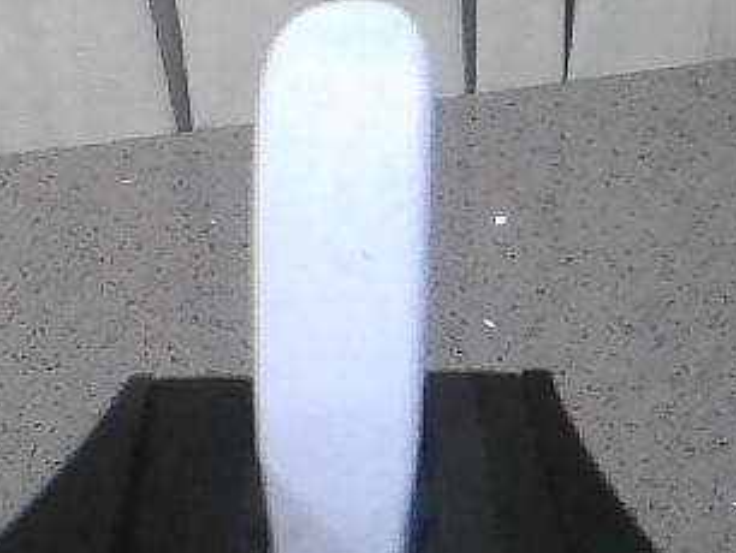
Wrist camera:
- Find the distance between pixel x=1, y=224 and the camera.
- 652 mm.
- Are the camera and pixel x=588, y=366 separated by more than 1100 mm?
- No.
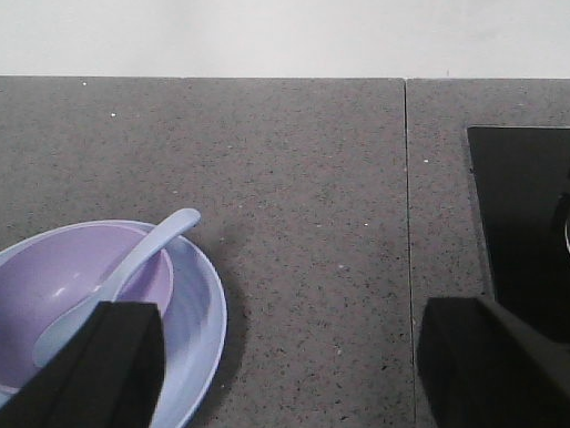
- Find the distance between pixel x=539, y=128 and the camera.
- 552 mm.
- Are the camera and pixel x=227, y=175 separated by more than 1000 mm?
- No.
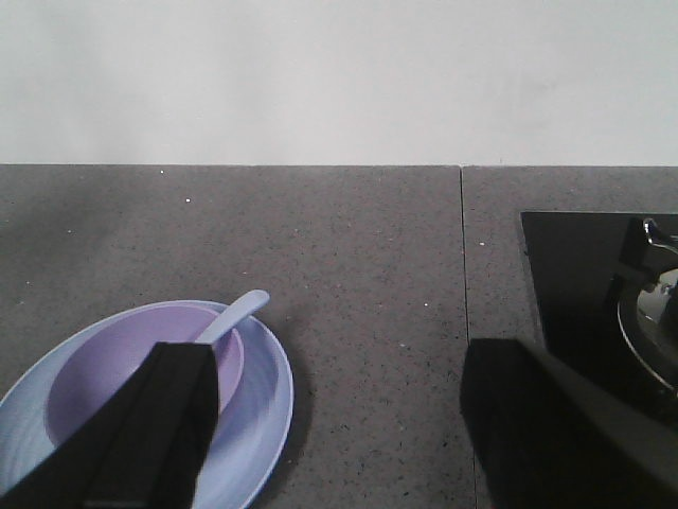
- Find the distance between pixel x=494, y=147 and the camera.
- 642 mm.
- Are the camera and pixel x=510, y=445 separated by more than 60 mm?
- Yes.
